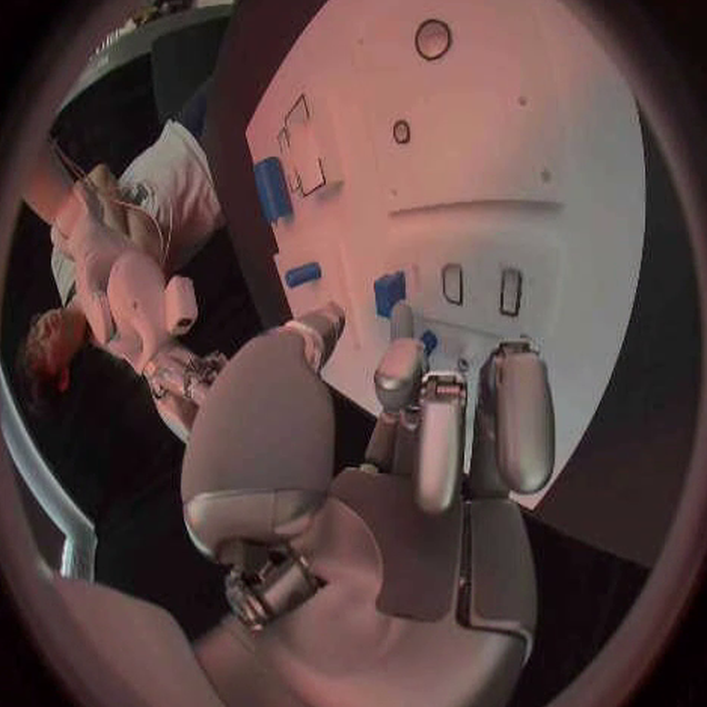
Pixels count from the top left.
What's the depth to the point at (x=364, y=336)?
~212 millimetres
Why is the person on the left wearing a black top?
The top is light-coloured, not black.
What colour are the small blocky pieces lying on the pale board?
The small blocky pieces are blue.
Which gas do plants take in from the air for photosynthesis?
Plants take in carbon dioxide for photosynthesis.
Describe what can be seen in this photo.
A robotic hand with jointed fingers reaches over a pale board that has outlined shapes and several small objects on it. To the left, another robotic hand and a person in a light top are visible against a dark background. The view is circular, with dark edges around it.
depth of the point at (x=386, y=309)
~140 millimetres
